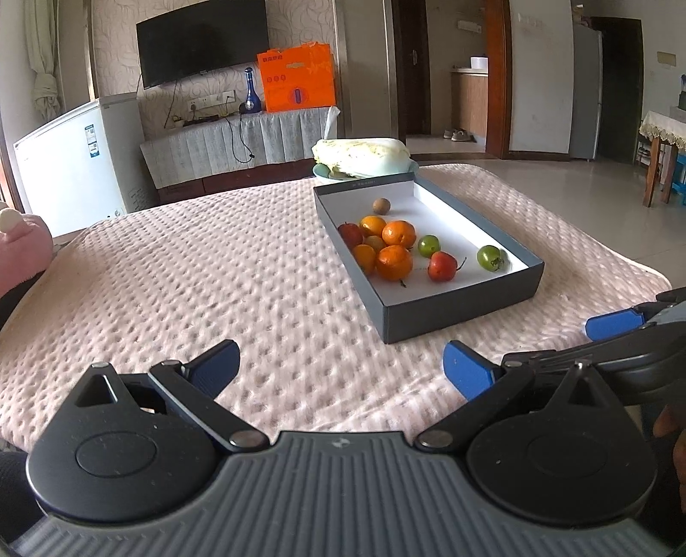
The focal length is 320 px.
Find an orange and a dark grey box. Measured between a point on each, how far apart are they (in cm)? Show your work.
Orange: at (394, 260), depth ≈ 31.8 cm
Dark grey box: at (410, 318), depth ≈ 25.1 cm
Gap in the image plane ≈ 4.8 cm
Depth gap = 31.8 − 25.1 = 6.7 cm
Straight-line distance = √(gap in the image plane² + depth gap²) = √(4.8² + 6.7²) = 8.2 cm
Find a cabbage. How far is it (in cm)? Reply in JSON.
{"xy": [382, 155], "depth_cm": 53.7}
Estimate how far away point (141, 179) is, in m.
1.755
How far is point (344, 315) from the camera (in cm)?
29.8
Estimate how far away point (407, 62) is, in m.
2.924
